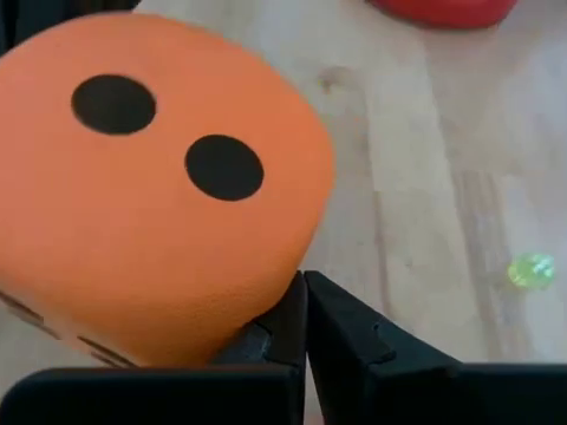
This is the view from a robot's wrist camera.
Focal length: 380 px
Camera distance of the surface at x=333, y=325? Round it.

7 cm

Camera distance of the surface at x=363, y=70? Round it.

27 cm

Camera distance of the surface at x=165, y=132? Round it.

8 cm

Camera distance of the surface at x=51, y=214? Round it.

7 cm

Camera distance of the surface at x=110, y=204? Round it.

7 cm

